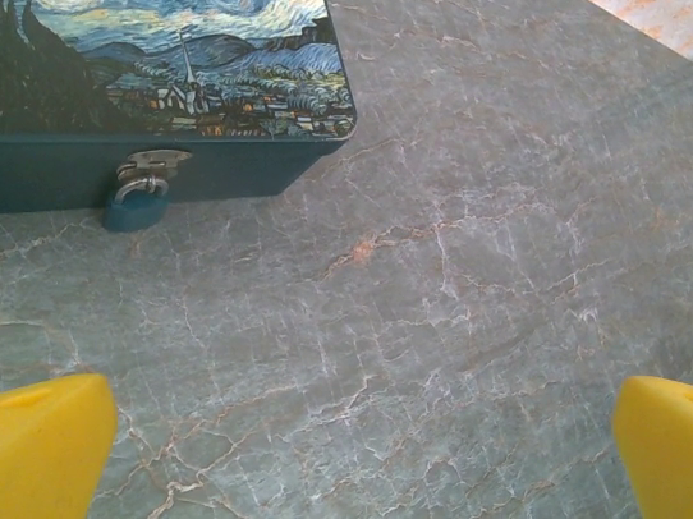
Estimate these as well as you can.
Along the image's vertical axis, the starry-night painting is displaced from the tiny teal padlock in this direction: up.
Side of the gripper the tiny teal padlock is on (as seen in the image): left
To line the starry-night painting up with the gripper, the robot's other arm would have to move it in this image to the right.
